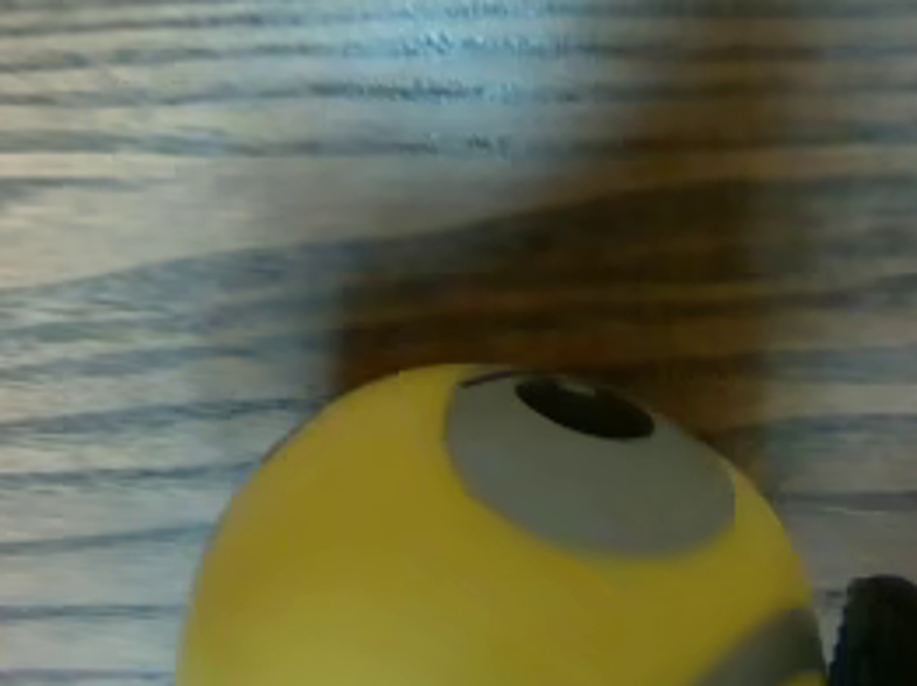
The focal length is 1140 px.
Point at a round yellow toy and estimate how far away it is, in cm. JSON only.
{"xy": [505, 680], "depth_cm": 7.8}
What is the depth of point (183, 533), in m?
0.144
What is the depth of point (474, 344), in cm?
13.0
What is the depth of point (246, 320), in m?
0.135
